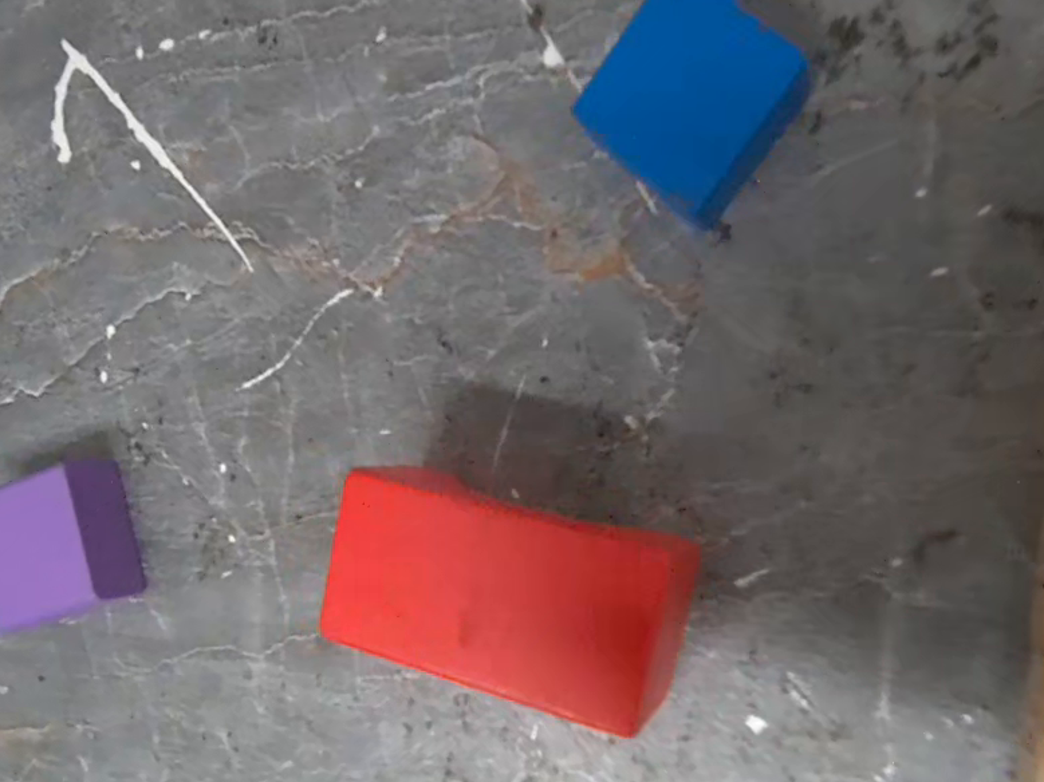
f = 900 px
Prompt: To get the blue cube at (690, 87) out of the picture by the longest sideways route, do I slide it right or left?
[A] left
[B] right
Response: A

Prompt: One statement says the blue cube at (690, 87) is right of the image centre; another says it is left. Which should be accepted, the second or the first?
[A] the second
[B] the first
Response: B

